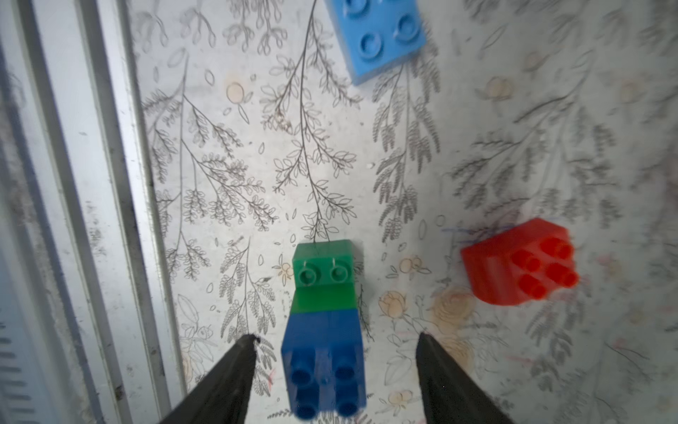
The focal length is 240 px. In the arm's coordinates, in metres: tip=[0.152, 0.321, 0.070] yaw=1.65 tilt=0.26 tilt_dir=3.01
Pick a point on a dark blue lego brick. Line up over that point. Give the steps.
Dark blue lego brick: at (323, 363)
Where the gripper would land: (337, 347)
Error right in the image ~ -0.006 m
Error up in the image ~ -0.001 m
Image right, in the arm's axes = (cos(yaw), sin(yaw)) = (cos(1.65), sin(1.65)) = (-0.079, 0.997)
Image up, in the arm's axes = (-sin(yaw), cos(yaw)) = (-0.997, -0.079)
Move = error right * image right + error up * image up = -0.006 * (-0.079, 0.997) + (-0.001) * (-0.997, -0.079) = (0.001, -0.006) m
Target = tip + move = (0.152, 0.321) + (0.001, -0.006) = (0.153, 0.315) m
Distance to move = sqrt(0.001**2 + (-0.006)**2) = 0.006 m
Already lined up (within 0.02 m)? 0.006 < 0.02, so yes
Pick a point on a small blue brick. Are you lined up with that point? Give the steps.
Small blue brick: at (378, 27)
Where the gripper would land: (337, 347)
Error right in the image ~ 0.016 m
Error up in the image ~ 0.118 m
Image right, in the arm's axes = (cos(yaw), sin(yaw)) = (cos(1.65), sin(1.65)) = (-0.079, 0.997)
Image up, in the arm's axes = (-sin(yaw), cos(yaw)) = (-0.997, -0.079)
Move = error right * image right + error up * image up = 0.016 * (-0.079, 0.997) + 0.118 * (-0.997, -0.079) = (-0.119, 0.007) m
Target = tip + move = (0.152, 0.321) + (-0.119, 0.007) = (0.033, 0.328) m
Distance to move = sqrt((-0.119)**2 + 0.007**2) = 0.119 m
Lined up (within 0.02 m)? 0.119 >= 0.02, so no
